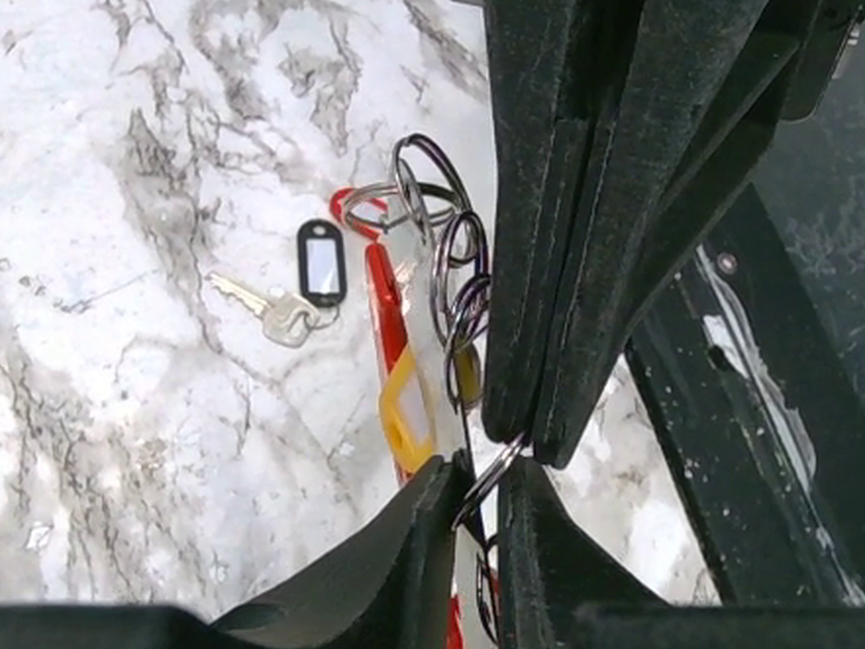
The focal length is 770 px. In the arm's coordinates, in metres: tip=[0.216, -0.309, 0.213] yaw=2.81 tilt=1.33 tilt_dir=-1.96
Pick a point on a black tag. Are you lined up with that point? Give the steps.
Black tag: at (318, 263)
Spot straight below the gripper: (479, 476)
Gap right in the image: about -0.041 m
Gap up in the image: about 0.163 m
Image right, in the arm's axes = (cos(yaw), sin(yaw)) = (cos(2.81), sin(2.81)) = (-0.946, 0.326)
Image up, in the arm's axes = (-sin(yaw), cos(yaw)) = (-0.326, -0.946)
Move = gap right * image right + gap up * image up = -0.041 * (-0.946, 0.326) + 0.163 * (-0.326, -0.946) = (-0.014, -0.168) m
Goal = tip + move = (0.216, -0.309) + (-0.014, -0.168) = (0.202, -0.477) m
Length of the move = sqrt((-0.014)^2 + (-0.168)^2) = 0.169 m
Lined up (within 0.02 m)? 0.169 >= 0.02, so no
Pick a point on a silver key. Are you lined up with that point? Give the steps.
Silver key: at (265, 306)
Spot straight below the gripper: (479, 476)
Gap right in the image: about -0.063 m
Gap up in the image: about 0.137 m
Image right, in the arm's axes = (cos(yaw), sin(yaw)) = (cos(2.81), sin(2.81)) = (-0.946, 0.326)
Image up, in the arm's axes = (-sin(yaw), cos(yaw)) = (-0.326, -0.946)
Move = gap right * image right + gap up * image up = -0.063 * (-0.946, 0.326) + 0.137 * (-0.326, -0.946) = (0.015, -0.150) m
Goal = tip + move = (0.216, -0.309) + (0.015, -0.150) = (0.231, -0.459) m
Length of the move = sqrt(0.015^2 + (-0.150)^2) = 0.151 m
Lined up (within 0.02 m)? 0.151 >= 0.02, so no
